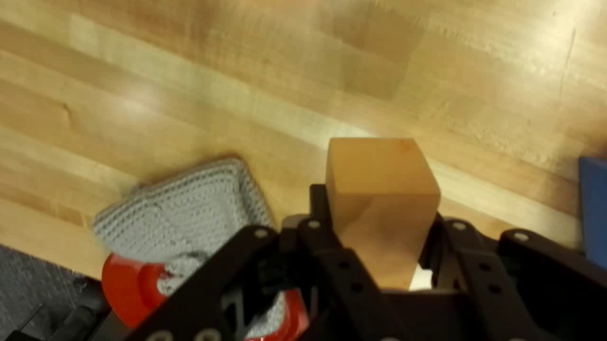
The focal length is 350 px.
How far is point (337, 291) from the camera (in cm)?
8.5
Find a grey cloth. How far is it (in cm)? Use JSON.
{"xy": [182, 215], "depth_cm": 27.4}
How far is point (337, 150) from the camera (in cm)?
13.7
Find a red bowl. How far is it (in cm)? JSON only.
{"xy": [119, 289], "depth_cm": 36.3}
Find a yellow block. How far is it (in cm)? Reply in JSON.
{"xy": [385, 189], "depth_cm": 11.7}
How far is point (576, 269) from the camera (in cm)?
10.1
